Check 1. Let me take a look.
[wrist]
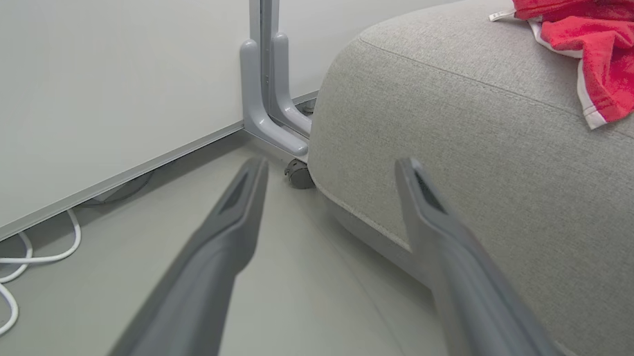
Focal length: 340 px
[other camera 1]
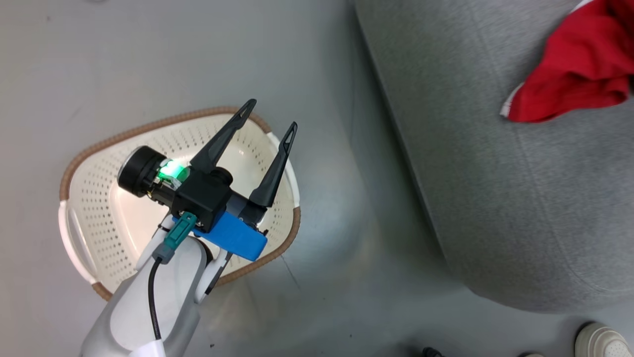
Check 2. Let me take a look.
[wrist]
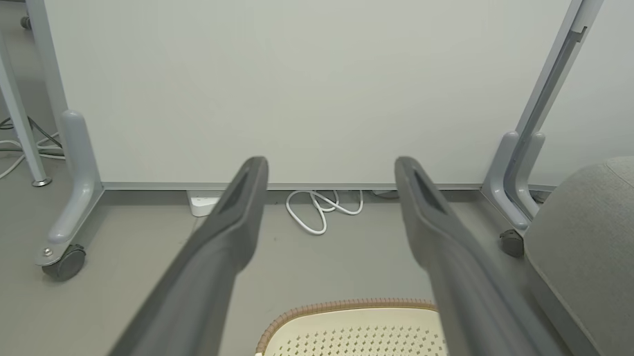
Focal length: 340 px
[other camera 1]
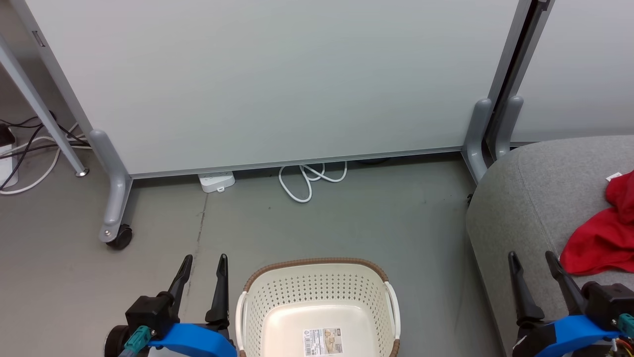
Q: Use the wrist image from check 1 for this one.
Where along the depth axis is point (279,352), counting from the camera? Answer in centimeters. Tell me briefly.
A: Point (279,352) is at a depth of 44.5 centimeters.
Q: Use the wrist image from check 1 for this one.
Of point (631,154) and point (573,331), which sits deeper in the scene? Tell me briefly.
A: Of the pair point (631,154) and point (573,331), the one farther out is point (573,331).
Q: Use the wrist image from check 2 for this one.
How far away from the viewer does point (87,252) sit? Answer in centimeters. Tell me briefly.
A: Seen from the camera, point (87,252) lies at a depth of 70.3 centimeters.
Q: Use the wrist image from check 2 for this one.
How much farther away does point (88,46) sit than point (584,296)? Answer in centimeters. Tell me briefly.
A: Seen from the camera, point (88,46) lies further off than point (584,296) by about 8.6 centimeters.
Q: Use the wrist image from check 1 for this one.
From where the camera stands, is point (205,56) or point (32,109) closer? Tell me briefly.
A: Of the two, point (205,56) and point (32,109), the one nearest the camera is point (32,109).
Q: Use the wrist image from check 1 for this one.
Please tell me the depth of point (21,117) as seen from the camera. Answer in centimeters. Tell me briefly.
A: The camera is separated from point (21,117) by 41.3 centimeters.
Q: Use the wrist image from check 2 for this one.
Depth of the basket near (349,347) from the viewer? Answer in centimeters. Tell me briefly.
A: The z-distance from the camera to the basket near (349,347) is 51.6 centimeters.
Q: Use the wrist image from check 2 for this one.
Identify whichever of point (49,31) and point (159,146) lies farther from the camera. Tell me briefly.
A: Comparing how far point (49,31) and point (159,146) are from the camera, the farther is point (159,146).
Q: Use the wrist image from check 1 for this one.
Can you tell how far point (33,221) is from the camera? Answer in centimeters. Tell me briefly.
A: Point (33,221) sits 48.9 centimeters from the camera.
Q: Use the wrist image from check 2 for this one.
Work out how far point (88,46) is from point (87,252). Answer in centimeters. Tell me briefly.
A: The actual distance between point (88,46) and point (87,252) is close to 39.6 centimeters.
